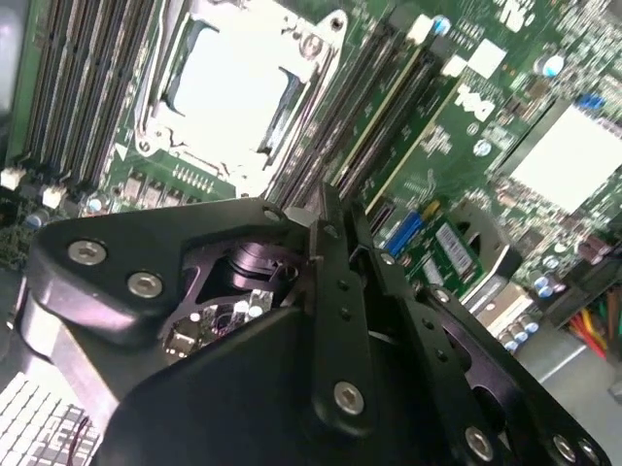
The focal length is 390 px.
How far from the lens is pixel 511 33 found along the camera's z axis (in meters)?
0.17

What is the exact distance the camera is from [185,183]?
204 mm

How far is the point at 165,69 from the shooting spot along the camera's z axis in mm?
172

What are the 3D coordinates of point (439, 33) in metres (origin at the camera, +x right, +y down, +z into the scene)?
(0.052, -0.078, 0.152)

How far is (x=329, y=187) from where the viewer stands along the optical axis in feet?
0.54

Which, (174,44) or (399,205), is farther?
(399,205)

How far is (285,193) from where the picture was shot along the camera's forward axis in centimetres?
20.5

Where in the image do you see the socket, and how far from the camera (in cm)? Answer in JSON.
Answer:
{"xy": [234, 92], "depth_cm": 17.4}

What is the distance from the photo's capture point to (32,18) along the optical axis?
0.16 m

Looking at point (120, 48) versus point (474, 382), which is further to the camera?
point (120, 48)

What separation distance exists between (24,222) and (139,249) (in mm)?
190

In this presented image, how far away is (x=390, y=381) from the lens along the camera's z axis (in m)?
0.08

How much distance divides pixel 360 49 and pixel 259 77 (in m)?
0.05

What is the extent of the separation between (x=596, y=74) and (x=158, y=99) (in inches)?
7.95

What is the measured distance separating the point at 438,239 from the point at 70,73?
18.7 cm

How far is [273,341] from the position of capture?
0.08 m

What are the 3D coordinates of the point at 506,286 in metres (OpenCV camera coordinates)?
(0.120, 0.035, 0.233)

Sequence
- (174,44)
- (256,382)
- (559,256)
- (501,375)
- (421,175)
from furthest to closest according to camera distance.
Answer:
(559,256), (421,175), (174,44), (501,375), (256,382)
